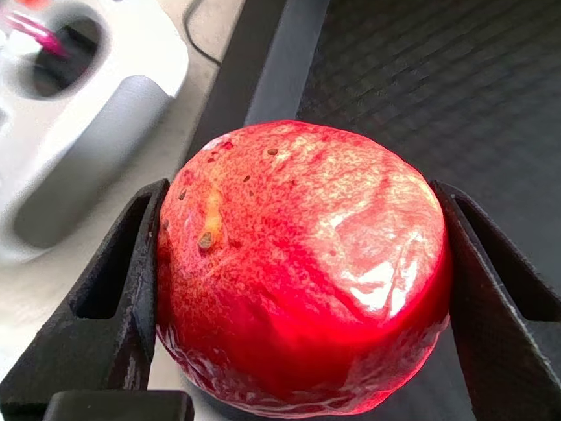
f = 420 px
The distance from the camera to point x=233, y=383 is 87 mm.
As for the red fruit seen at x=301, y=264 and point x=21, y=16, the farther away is point x=21, y=16.
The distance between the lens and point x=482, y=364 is 87 mm.
